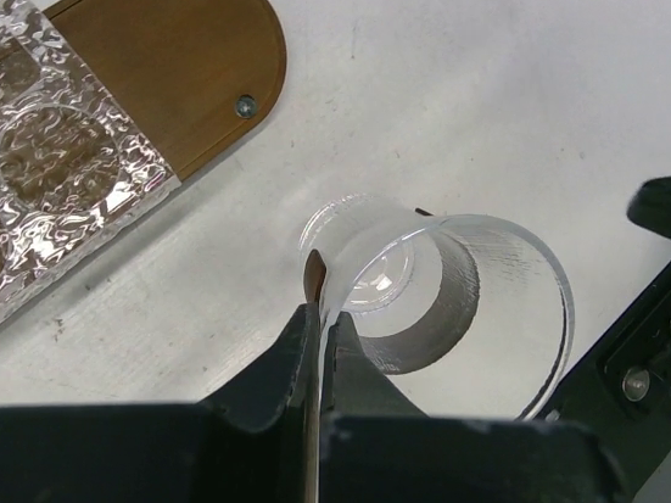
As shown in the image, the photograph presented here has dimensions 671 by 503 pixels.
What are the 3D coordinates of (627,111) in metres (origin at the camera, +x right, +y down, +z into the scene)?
(0.239, -0.115, 0.388)

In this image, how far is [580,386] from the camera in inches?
14.95

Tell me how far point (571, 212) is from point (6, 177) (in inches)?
14.29

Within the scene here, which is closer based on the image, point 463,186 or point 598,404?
point 463,186

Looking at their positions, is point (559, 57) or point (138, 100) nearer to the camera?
point (138, 100)

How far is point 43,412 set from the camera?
0.033 meters

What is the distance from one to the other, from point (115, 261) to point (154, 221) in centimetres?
3.1

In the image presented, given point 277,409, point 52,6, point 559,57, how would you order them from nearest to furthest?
point 277,409 → point 52,6 → point 559,57

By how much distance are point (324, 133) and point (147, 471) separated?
11.37 inches

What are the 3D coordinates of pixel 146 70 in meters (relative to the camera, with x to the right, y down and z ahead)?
(-0.096, -0.092, 0.246)

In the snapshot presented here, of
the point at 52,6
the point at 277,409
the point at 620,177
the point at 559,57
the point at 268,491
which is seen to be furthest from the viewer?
the point at 620,177

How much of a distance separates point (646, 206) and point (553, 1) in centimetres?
33.7

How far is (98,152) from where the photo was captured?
16.9 centimetres

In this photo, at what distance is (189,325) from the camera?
281mm

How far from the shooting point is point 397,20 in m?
0.319

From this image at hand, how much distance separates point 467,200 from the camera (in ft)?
1.118

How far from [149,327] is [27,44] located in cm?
16.0

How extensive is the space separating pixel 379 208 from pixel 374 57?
9.8 cm

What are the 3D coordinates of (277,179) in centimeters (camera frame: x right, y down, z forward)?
(-3.6, -4.4, 29.6)

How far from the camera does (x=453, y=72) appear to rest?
33.4 cm

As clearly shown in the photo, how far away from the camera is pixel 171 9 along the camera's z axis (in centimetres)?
24.9

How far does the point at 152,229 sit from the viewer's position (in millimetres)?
273

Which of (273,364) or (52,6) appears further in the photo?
(52,6)
